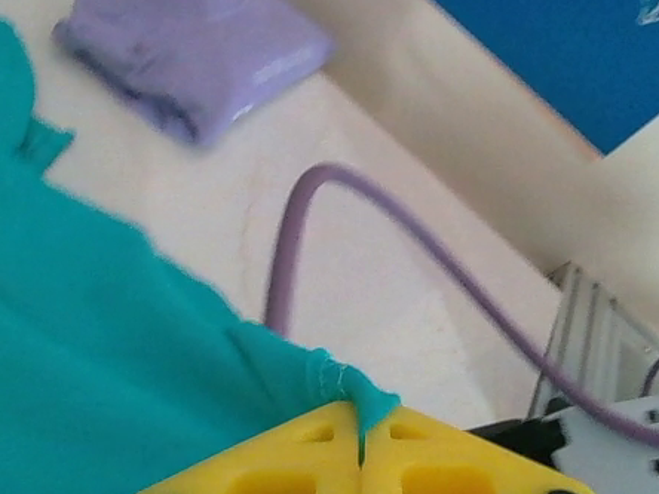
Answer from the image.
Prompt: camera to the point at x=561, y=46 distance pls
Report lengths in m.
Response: About 0.576 metres

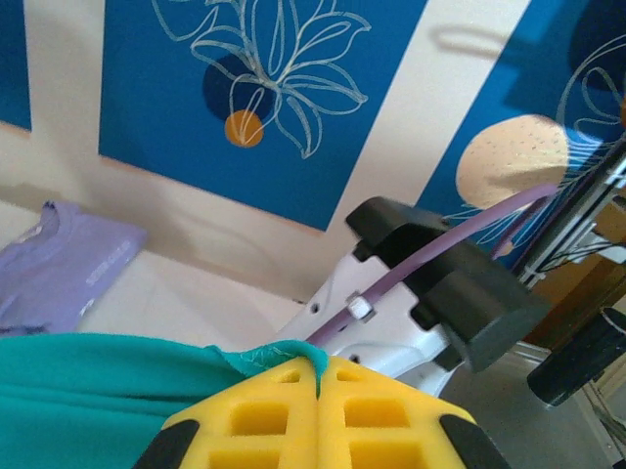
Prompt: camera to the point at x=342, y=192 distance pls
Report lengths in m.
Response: About 0.658 metres

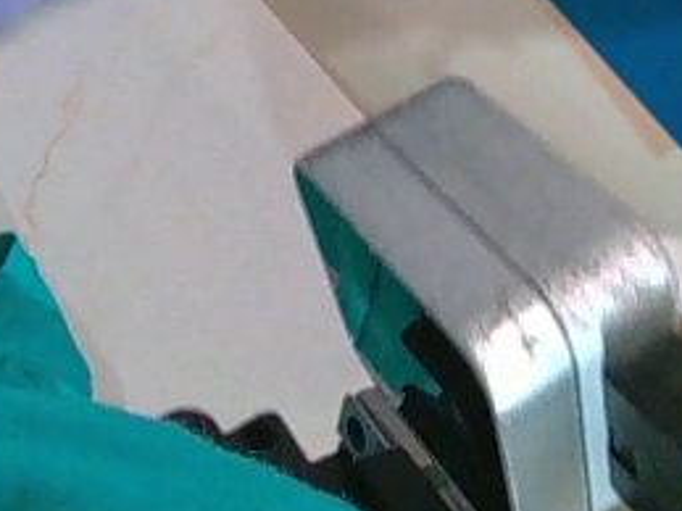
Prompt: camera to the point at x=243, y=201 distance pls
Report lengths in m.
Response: About 0.565 metres

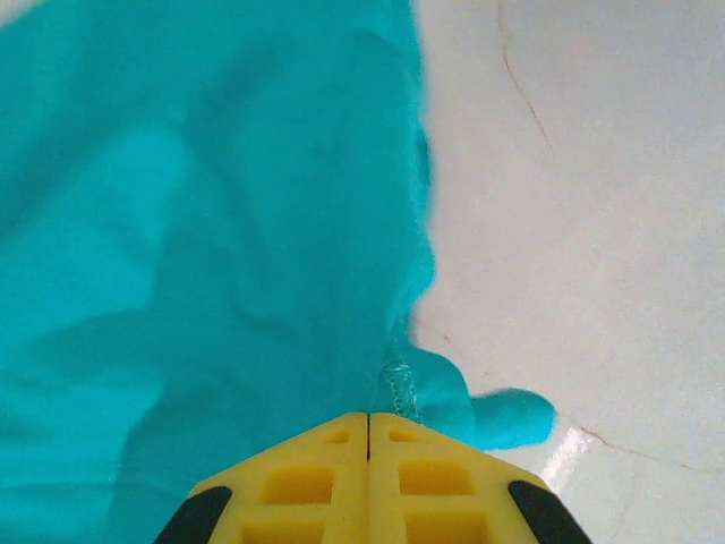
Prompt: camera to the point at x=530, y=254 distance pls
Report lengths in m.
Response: About 0.220 metres

